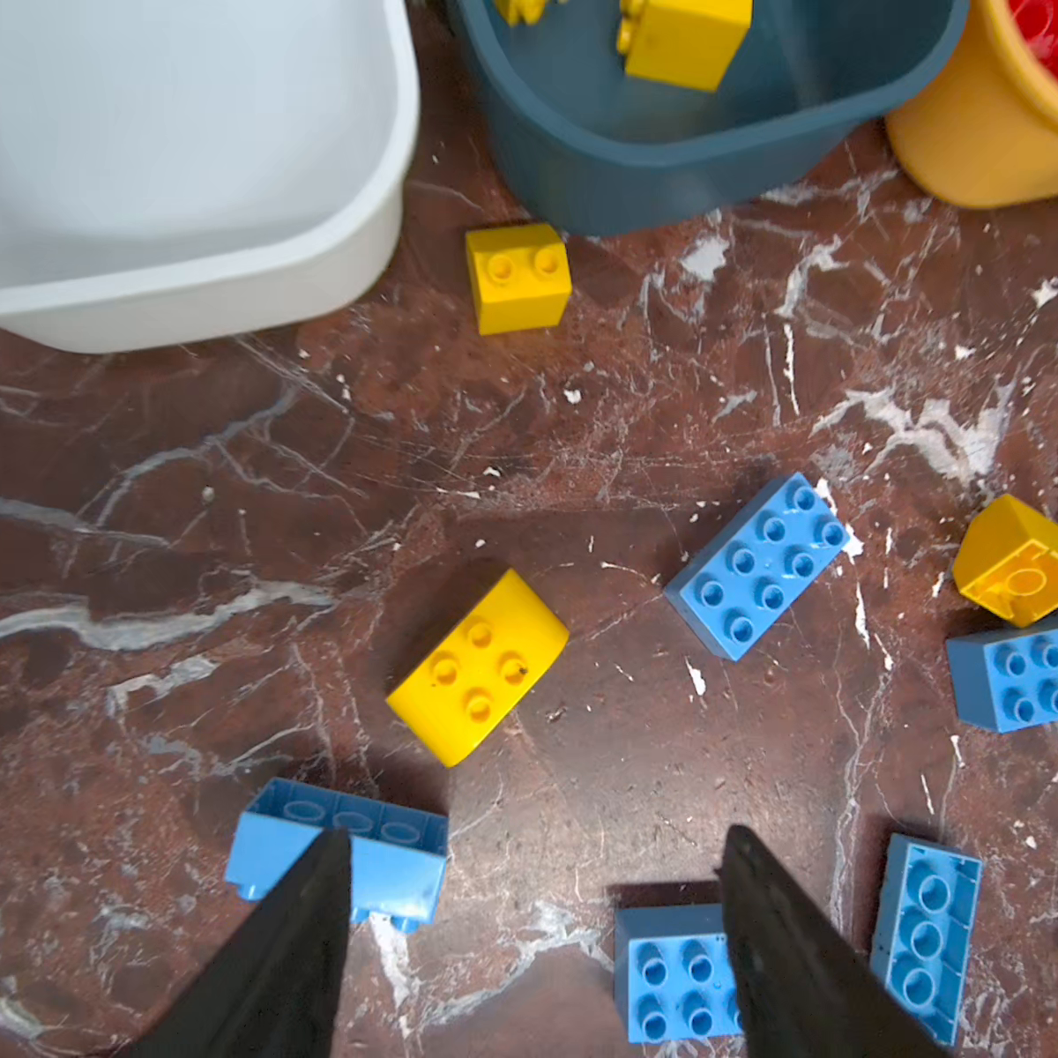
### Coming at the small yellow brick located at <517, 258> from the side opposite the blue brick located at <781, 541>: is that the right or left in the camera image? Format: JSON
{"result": "left"}

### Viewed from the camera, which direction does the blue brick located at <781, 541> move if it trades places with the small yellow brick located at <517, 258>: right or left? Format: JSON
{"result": "left"}

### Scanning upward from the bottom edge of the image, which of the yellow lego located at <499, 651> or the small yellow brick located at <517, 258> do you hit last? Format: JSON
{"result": "the small yellow brick"}

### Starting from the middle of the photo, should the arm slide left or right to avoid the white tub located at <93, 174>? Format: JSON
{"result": "right"}

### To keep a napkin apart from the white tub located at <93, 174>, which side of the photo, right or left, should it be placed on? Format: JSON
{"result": "right"}

